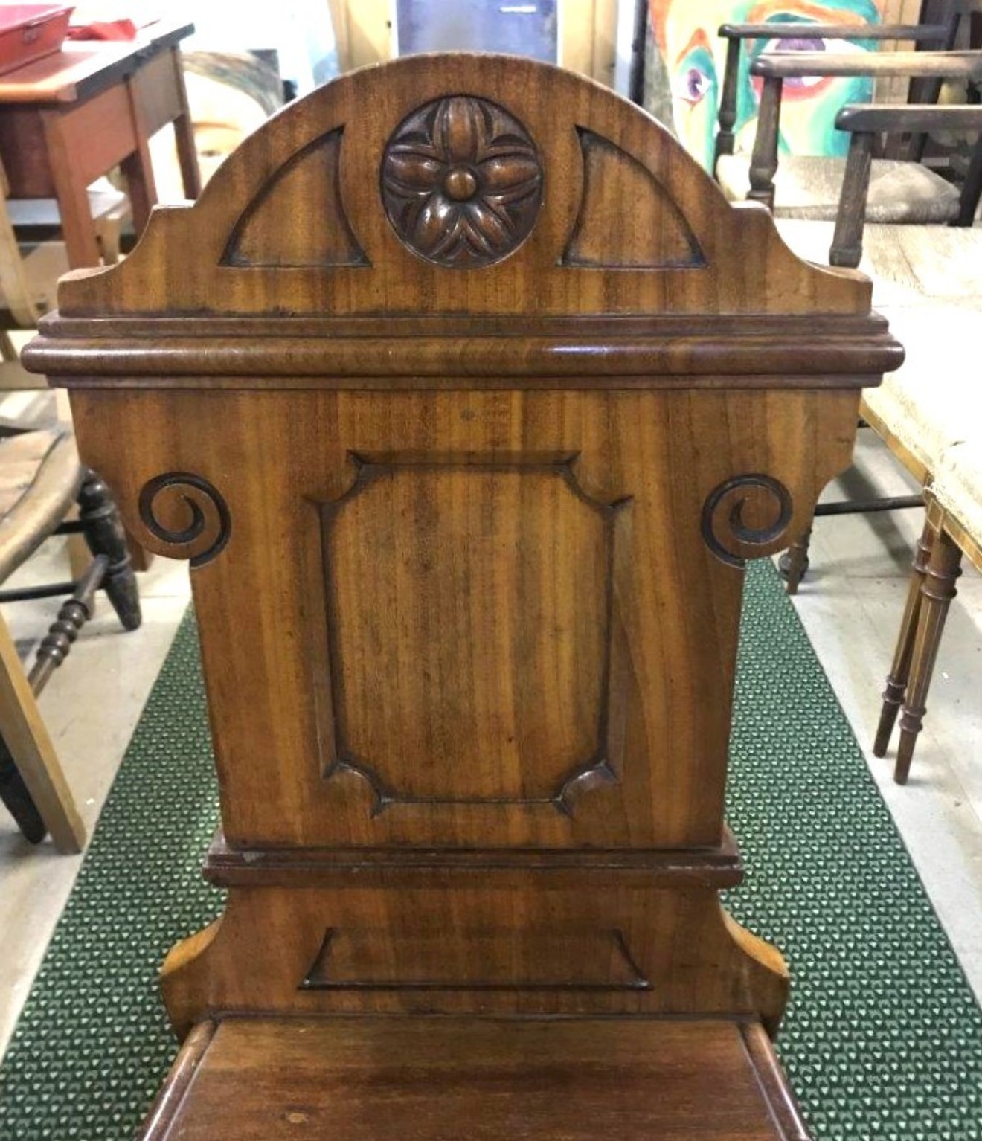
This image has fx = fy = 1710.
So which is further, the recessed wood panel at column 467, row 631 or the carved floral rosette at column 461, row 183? recessed wood panel
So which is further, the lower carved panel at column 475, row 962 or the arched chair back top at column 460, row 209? lower carved panel
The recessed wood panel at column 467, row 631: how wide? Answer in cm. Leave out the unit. 15.3
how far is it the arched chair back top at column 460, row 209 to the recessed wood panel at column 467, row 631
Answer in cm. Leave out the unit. 24.1
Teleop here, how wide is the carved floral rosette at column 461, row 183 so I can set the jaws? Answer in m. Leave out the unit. 0.081
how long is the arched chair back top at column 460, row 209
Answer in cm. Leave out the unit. 38.2
